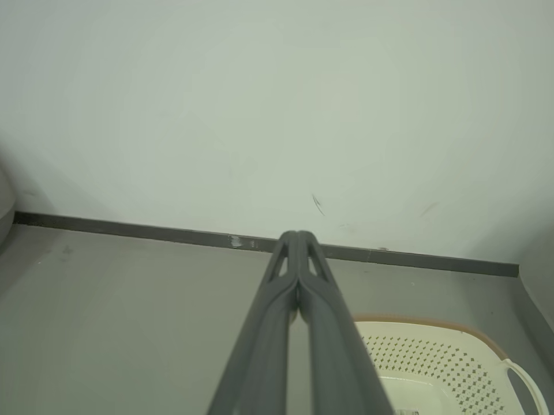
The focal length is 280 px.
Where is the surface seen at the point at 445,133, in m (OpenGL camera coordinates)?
(0.320, 0.141, -0.507)

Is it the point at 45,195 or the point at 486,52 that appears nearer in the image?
the point at 486,52

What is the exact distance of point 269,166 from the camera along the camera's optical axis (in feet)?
2.012

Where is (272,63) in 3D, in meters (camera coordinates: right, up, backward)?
(-0.007, 0.252, -0.487)

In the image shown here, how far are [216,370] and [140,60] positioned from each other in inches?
22.67

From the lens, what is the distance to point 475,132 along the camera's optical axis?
49.8cm

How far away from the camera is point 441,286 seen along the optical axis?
2.201 ft

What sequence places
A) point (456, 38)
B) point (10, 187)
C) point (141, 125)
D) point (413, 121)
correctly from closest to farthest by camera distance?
1. point (456, 38)
2. point (413, 121)
3. point (141, 125)
4. point (10, 187)

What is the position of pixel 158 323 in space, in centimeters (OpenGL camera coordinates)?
(-23.5, -23.3, -59.4)

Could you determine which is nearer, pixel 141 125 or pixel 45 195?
pixel 141 125

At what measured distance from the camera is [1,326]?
0.573 metres

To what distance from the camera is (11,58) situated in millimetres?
555

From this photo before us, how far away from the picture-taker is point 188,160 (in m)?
0.634

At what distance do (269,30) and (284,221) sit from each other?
1.334ft

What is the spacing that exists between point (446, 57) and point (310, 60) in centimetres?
22.8

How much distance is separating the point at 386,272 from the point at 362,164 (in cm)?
30.4

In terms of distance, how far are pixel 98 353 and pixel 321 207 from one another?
1.708 ft

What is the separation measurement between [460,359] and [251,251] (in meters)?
0.504

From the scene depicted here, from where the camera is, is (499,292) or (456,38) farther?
(499,292)

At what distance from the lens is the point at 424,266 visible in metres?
0.713

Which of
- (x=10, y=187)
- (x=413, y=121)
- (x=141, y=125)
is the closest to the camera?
(x=413, y=121)

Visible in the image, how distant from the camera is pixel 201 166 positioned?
63.8 cm

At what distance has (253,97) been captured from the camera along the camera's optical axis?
52.8 centimetres
